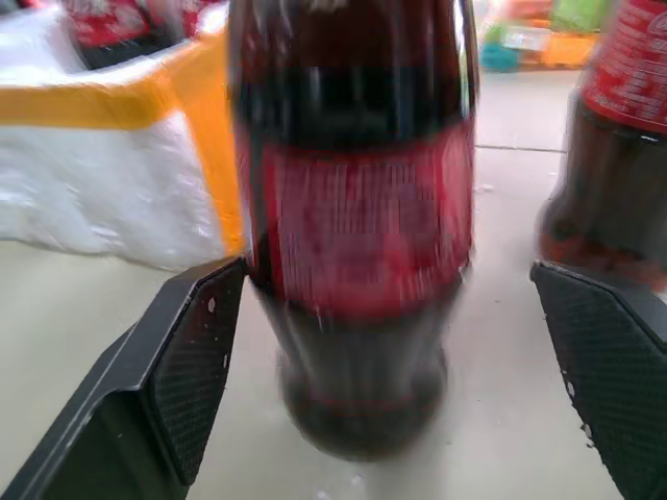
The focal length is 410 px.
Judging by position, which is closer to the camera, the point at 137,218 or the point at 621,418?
the point at 621,418

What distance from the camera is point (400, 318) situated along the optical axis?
90mm

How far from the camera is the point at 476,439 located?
13.6 centimetres

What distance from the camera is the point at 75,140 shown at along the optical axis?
0.162 metres

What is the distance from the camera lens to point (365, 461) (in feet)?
0.444

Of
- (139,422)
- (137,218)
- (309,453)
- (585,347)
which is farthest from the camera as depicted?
(137,218)

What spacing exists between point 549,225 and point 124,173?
0.593ft

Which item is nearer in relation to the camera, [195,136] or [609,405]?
[609,405]

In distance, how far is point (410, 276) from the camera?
8.4cm

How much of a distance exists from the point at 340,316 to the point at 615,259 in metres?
0.134

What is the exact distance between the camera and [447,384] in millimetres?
150

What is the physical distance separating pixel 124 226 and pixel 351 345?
0.152 m

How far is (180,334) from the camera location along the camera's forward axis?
6.5 cm

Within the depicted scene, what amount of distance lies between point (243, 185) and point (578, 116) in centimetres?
12.5

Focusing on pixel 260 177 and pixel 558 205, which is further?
pixel 558 205

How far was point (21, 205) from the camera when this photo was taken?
0.691 feet

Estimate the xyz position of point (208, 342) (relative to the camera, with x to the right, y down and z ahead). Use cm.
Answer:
(-2.2, 1.7, 7.6)

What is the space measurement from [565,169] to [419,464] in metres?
0.123

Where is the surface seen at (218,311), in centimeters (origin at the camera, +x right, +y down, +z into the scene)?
(-2.2, 1.2, 8.1)

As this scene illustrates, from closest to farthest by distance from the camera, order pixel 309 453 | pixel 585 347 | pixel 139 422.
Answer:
1. pixel 139 422
2. pixel 585 347
3. pixel 309 453

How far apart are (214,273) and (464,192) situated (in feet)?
0.178

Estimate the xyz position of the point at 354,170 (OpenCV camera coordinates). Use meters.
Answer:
(0.004, -0.013, 0.068)

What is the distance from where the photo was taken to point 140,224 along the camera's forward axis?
0.192 m
